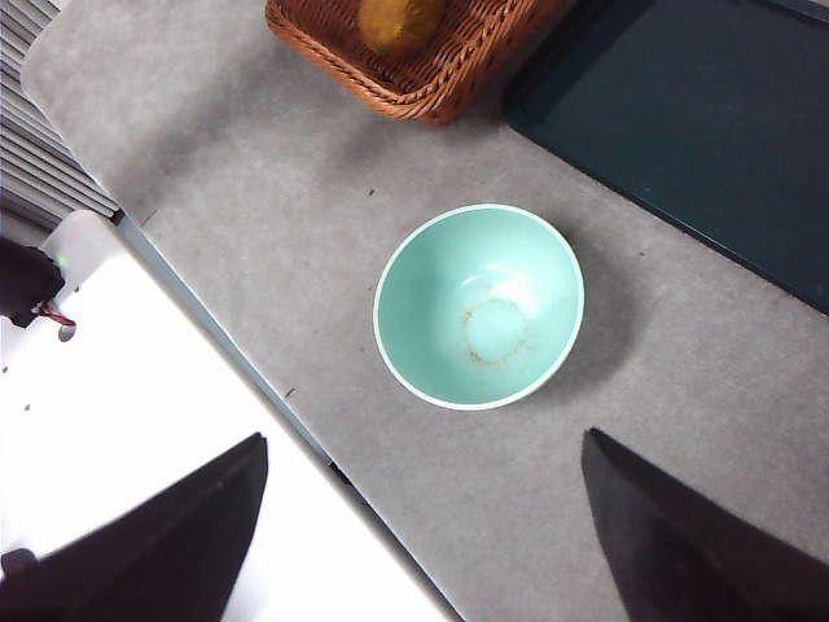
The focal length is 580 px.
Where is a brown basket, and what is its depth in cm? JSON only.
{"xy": [428, 87], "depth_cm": 36.7}
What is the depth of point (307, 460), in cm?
38.7
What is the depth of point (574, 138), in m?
0.390
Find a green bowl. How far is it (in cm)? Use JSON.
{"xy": [479, 301], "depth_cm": 37.7}
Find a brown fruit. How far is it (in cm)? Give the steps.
Position in the image: (395, 26)
Opposite edges: (359, 29), (435, 29)
Apparent span = 435 - 359 = 76 px
Real span ~ 6.1 cm
Depth = focal length * real span / apparent span = 580 * 6.1 / 76 = 46.6 cm
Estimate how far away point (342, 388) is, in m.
0.395
